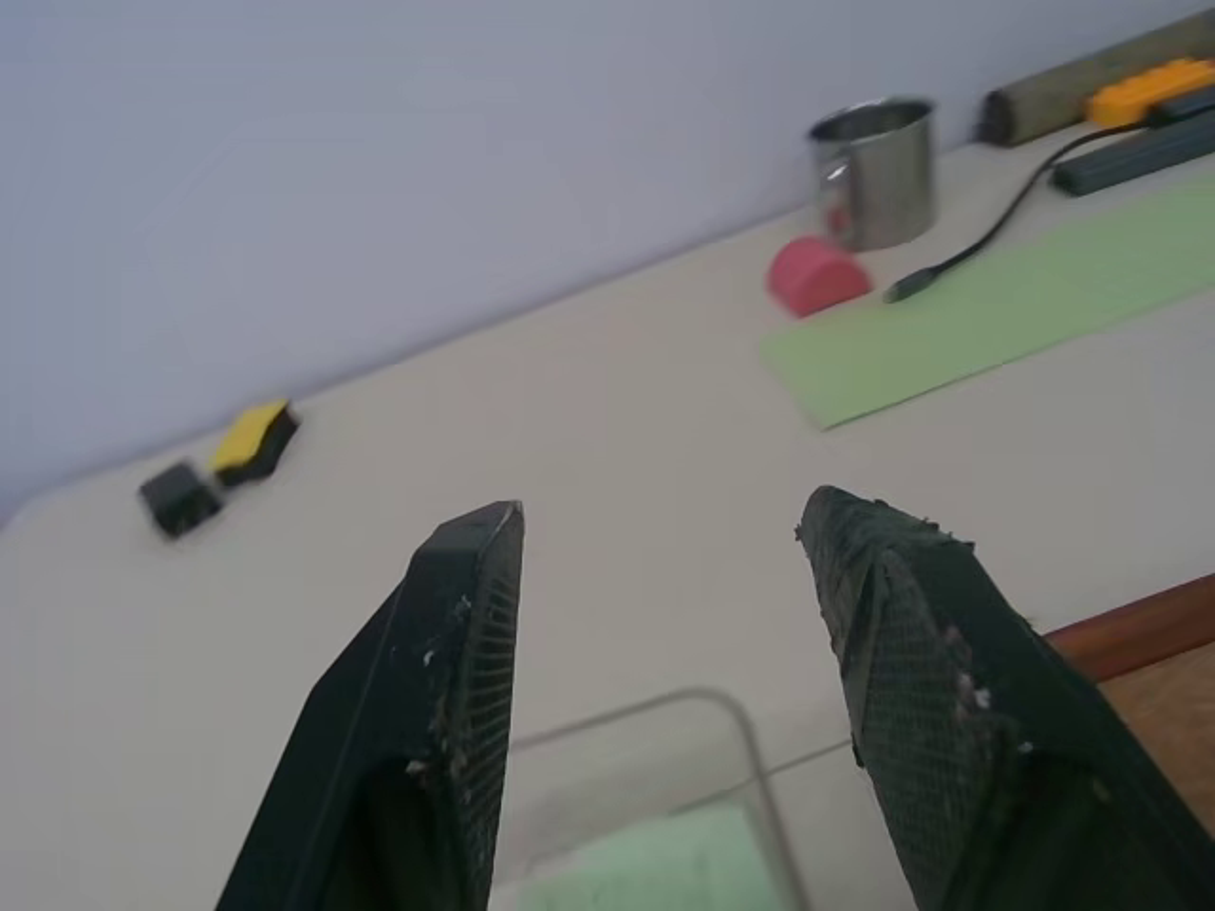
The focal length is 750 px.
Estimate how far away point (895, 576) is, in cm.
7.4
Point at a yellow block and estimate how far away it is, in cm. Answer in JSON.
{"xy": [253, 439], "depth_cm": 53.3}
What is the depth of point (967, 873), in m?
0.065
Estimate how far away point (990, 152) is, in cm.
56.0
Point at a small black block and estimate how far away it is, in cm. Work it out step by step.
Location: (179, 500)
Edges: (150, 518), (206, 482)
Size in pixels = sqrt((206 - 150)^2 + (518 - 482)^2) = 67 px
True size: about 4.1 cm
Distance = focal length * true size / size in pixels = 750 * 4.1 / 67 = 45.9 cm
